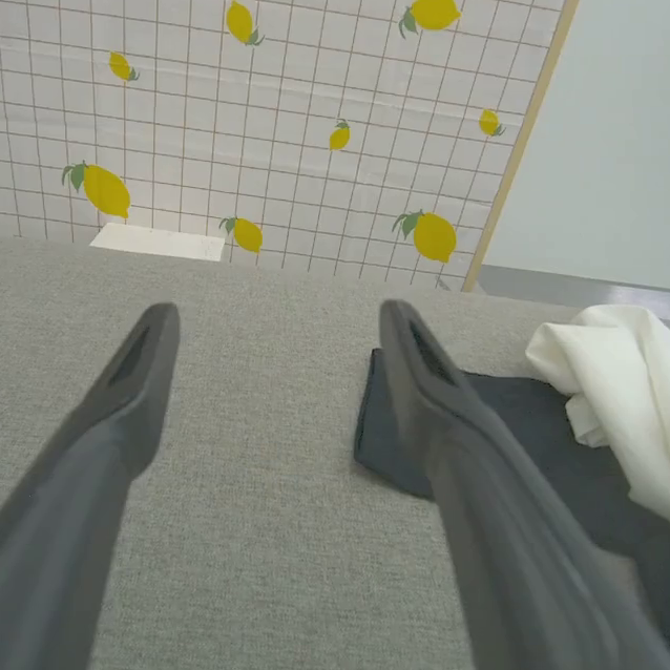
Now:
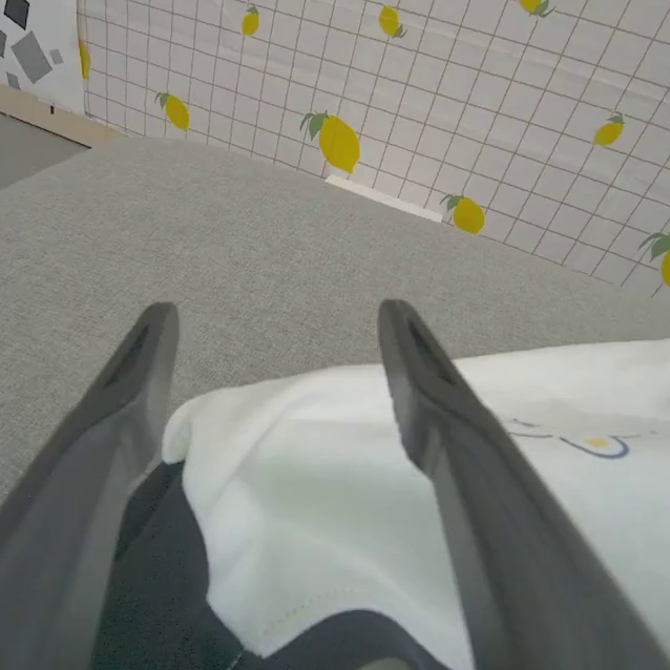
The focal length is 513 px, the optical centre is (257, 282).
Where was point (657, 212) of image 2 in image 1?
[397, 197]
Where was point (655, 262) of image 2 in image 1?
[408, 238]
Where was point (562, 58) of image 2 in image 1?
[283, 79]
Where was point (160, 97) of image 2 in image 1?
out of view
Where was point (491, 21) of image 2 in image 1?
[214, 55]
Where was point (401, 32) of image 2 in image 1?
[135, 75]
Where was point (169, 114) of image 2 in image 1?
out of view
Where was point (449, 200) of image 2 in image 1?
[226, 223]
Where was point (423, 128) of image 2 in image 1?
[182, 162]
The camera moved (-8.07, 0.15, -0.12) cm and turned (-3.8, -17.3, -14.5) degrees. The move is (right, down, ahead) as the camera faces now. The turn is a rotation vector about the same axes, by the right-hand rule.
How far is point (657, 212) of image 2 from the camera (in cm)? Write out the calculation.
Same point in image 1: (397, 197)
Lens distortion: too large to triangulate
Depth by eye ≈ 76.5 cm
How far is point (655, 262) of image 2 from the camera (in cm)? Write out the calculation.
Same point in image 1: (408, 238)
Lens distortion: too large to triangulate
Depth by eye ≈ 80.0 cm
